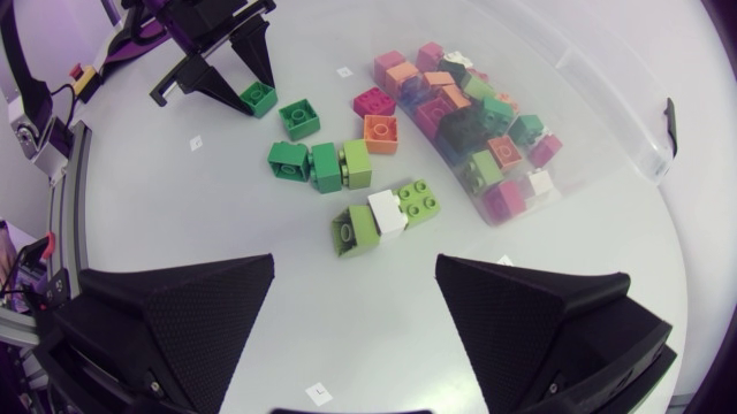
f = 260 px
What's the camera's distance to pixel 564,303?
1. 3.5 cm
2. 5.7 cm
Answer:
1
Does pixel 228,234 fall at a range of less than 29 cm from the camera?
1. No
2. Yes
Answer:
2
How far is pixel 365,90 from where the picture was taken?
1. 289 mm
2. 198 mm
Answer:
1
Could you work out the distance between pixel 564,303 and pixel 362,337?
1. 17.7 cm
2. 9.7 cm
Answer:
1
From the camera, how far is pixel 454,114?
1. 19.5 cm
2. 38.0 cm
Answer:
1
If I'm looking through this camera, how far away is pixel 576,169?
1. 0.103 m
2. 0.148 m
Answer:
1
